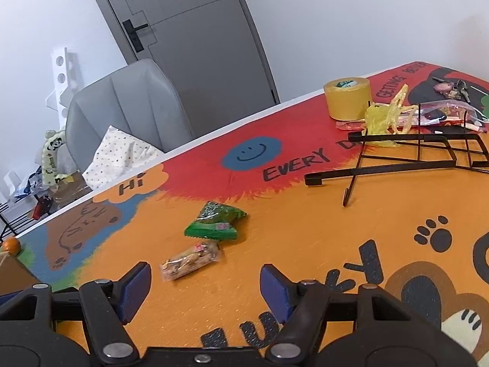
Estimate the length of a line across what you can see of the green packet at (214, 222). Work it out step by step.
Physical span ≈ 3.9 cm
Opposite edges: (211, 238), (220, 203)
Span in the image = √((220 − 211)² + (238 − 203)²) = 36 px
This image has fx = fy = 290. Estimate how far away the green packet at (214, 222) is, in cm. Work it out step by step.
Distance from the camera = focal length × physical span / span in the image = 290 × 3.9 / 36 = 31.4 cm
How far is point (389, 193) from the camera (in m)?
0.261
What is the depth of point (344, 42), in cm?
86.4
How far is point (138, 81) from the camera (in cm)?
96.0
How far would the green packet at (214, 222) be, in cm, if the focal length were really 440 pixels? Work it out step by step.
Distance from the camera = focal length × physical span / span in the image = 440 × 3.9 / 36 = 47.7 cm
